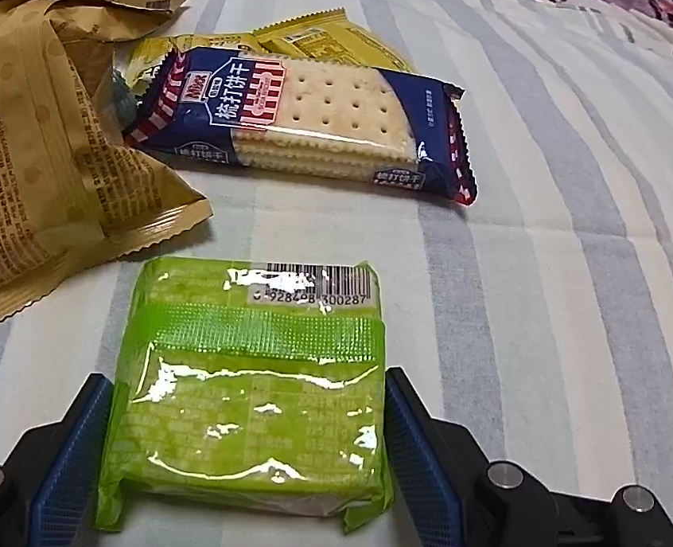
Depth to point (x=359, y=295), please. Report lengths in cm. Answer in JSON.
=> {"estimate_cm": 11.8}
which is nearer, point (x=523, y=119) or point (x=149, y=122)
Answer in JSON.
=> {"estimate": "point (x=149, y=122)"}
What's the camera's distance to point (x=325, y=254)? Report lengths in cm. Answer in JSON.
=> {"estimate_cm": 15.2}
